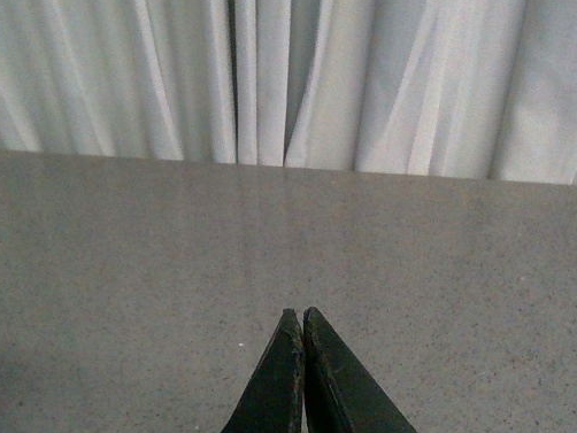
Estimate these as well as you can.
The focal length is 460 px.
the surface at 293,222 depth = 560 millimeters.
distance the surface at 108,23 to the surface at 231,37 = 186 millimeters.
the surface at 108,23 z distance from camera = 631 millimeters.
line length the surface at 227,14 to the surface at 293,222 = 276 millimeters.
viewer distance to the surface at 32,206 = 597 millimeters.
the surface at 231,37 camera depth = 597 millimeters.
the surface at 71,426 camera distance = 323 millimeters.
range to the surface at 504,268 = 481 millimeters.
